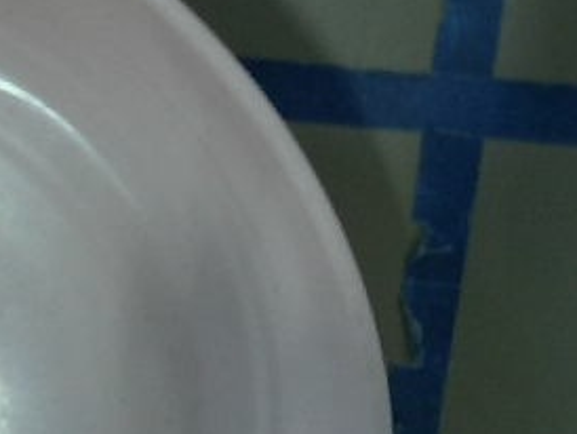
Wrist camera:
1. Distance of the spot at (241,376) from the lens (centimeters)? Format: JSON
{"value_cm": 16.3}
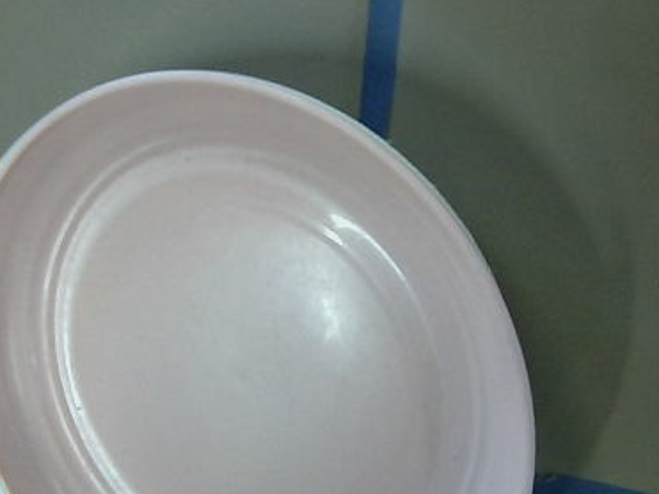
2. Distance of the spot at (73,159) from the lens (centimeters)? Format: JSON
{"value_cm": 26.6}
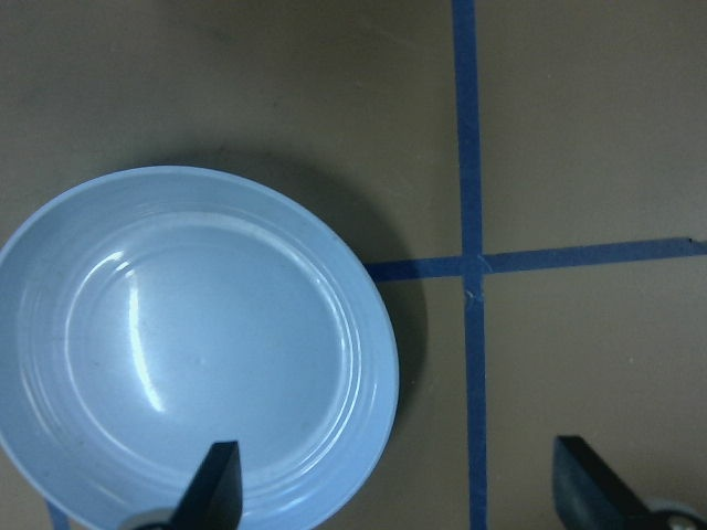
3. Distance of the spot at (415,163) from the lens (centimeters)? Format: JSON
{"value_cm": 23.9}
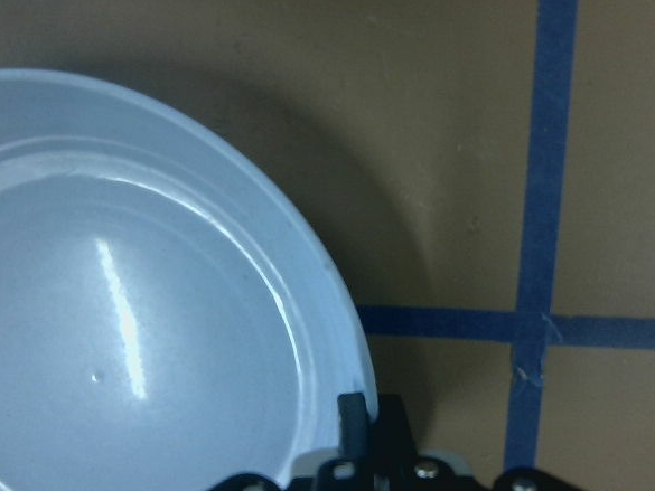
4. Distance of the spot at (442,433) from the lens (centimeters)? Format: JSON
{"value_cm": 16.9}
